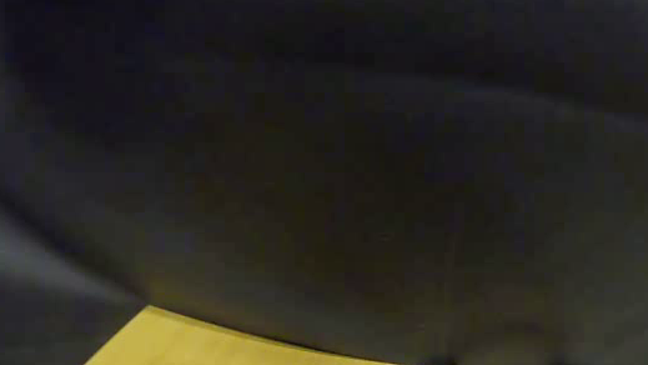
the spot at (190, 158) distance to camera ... 21 cm
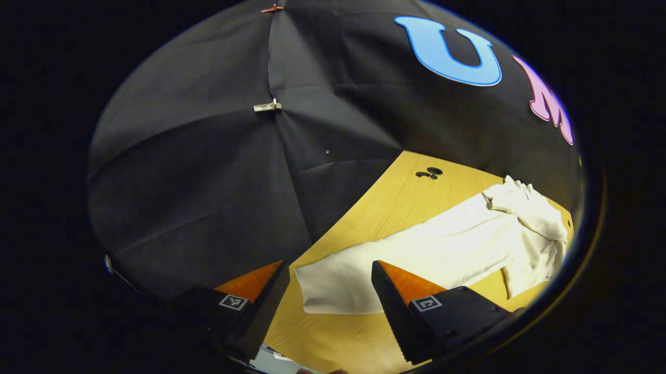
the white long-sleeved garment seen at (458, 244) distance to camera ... 22 cm
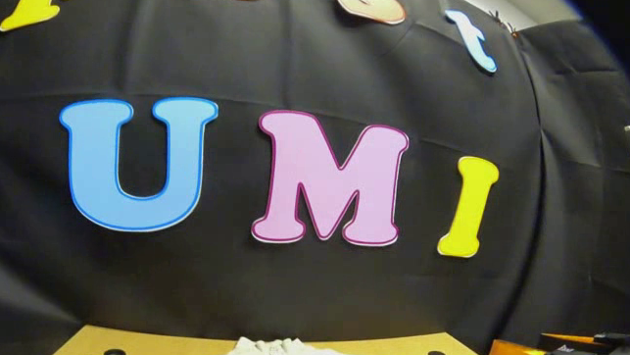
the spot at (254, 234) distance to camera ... 65 cm
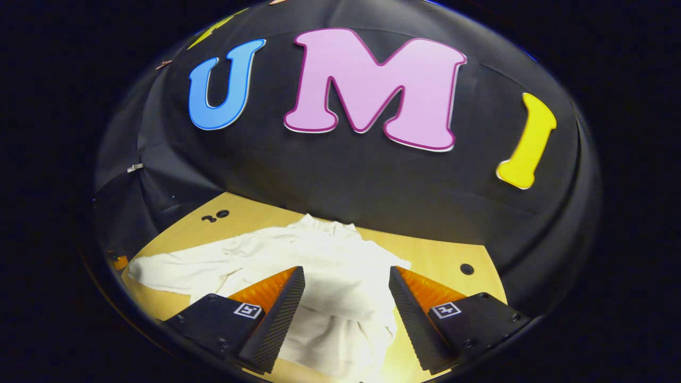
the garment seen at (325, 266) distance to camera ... 40 cm
